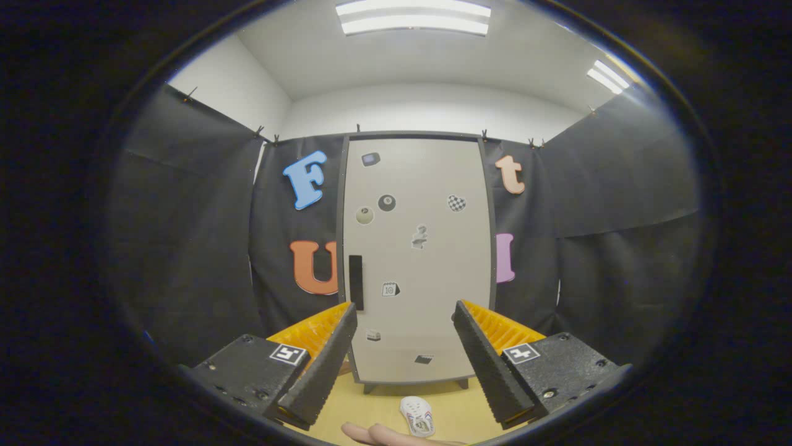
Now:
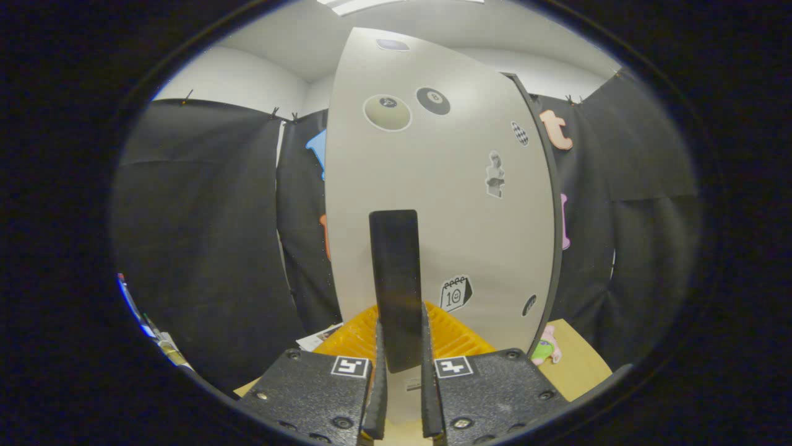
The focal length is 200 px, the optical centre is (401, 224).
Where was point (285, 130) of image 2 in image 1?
[265, 151]
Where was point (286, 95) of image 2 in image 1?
[271, 112]
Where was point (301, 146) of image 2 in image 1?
[278, 171]
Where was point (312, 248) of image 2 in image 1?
[281, 267]
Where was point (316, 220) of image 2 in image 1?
[286, 245]
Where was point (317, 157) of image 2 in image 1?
[292, 185]
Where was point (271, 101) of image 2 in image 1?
[258, 117]
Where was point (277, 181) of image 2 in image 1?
[252, 203]
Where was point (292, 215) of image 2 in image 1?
[266, 237]
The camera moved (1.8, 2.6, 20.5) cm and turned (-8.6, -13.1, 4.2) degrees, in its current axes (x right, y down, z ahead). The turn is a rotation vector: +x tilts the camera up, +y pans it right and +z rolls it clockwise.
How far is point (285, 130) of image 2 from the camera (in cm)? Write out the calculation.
In image 1: (265, 151)
Lens distortion: too large to triangulate
Depth by eye ≈ 94.1 cm
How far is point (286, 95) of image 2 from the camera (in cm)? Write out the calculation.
In image 1: (271, 112)
Lens distortion: too large to triangulate
Depth by eye ≈ 117.4 cm
